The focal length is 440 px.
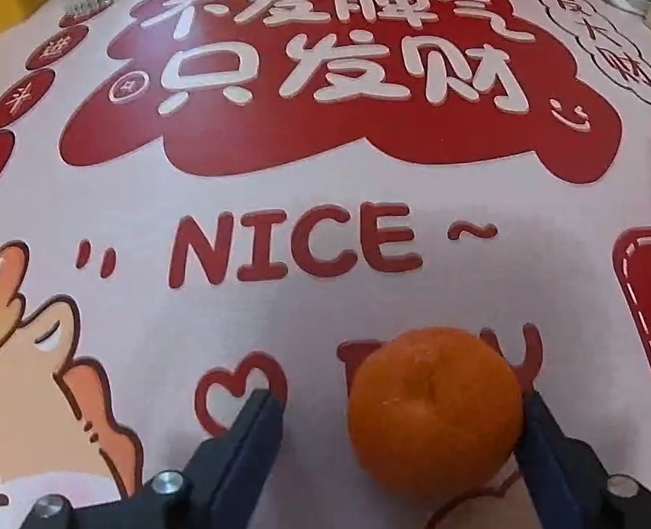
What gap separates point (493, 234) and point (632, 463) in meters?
0.10

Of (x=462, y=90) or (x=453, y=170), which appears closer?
(x=453, y=170)

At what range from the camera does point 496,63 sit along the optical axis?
9.15 inches

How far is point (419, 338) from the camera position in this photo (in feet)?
0.33

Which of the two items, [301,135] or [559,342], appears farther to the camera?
[301,135]

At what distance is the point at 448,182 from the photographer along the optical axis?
0.575 ft

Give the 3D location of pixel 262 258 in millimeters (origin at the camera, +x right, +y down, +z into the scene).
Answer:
(-23, -2, 155)

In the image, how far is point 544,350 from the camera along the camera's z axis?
134 millimetres

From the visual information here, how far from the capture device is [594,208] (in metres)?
0.17

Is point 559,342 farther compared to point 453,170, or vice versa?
point 453,170

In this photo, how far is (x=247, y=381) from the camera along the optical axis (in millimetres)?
131

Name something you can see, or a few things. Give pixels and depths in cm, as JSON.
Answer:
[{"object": "tablecloth", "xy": [323, 305], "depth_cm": 14.5}, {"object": "orange", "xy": [435, 411], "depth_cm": 9.0}]

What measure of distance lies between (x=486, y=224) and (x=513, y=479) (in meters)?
0.10

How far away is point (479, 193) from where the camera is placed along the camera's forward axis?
17.2cm

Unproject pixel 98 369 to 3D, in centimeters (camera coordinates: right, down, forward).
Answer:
(-7.9, 3.4, 13.2)

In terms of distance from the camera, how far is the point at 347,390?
129 millimetres

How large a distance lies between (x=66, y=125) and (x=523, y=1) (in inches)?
14.18

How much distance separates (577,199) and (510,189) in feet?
0.11
